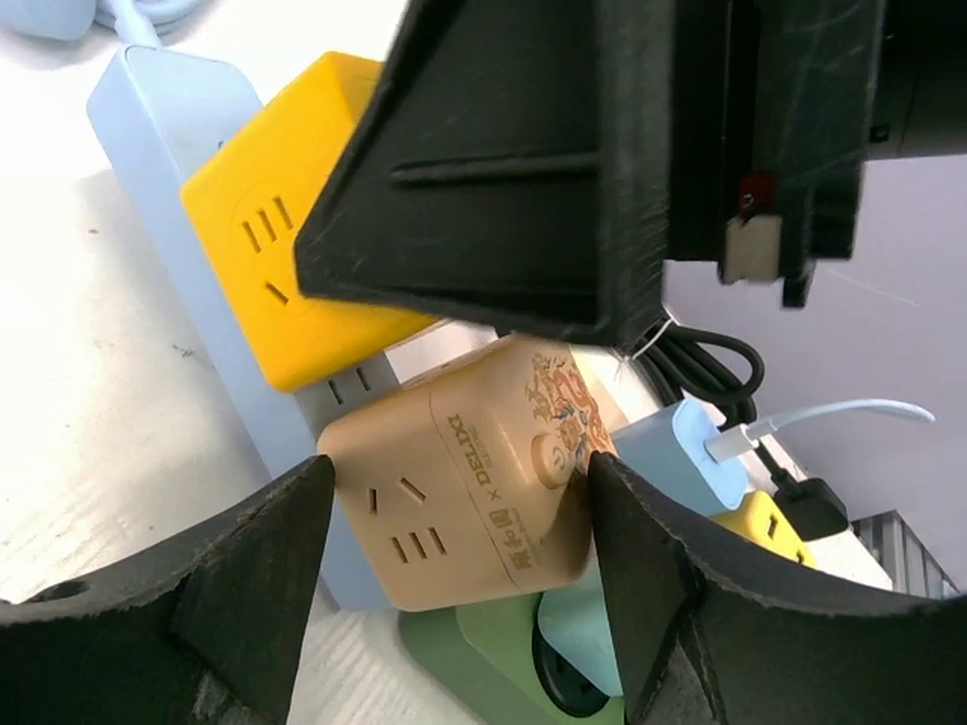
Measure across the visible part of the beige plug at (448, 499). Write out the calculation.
Physical size ≈ 7.0 cm
Endpoints: (359, 540), (603, 430)
Apparent size = √((603 - 359)² + (540 - 430)²) = 268 px
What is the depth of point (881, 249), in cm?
38.0
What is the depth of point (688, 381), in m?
0.34
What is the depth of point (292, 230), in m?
0.13
